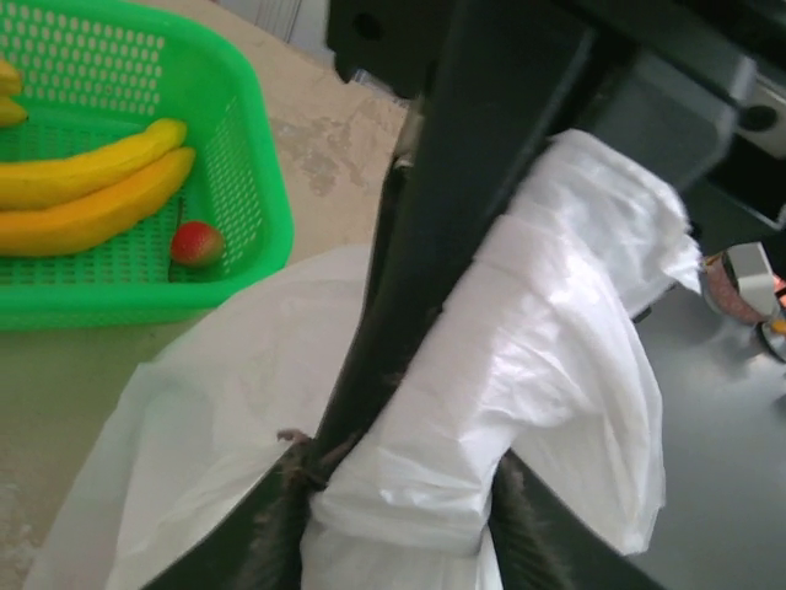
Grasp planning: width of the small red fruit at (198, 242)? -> 3.7 cm.
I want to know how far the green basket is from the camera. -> 38.4 cm.
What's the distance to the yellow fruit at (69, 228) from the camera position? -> 32.1 cm.
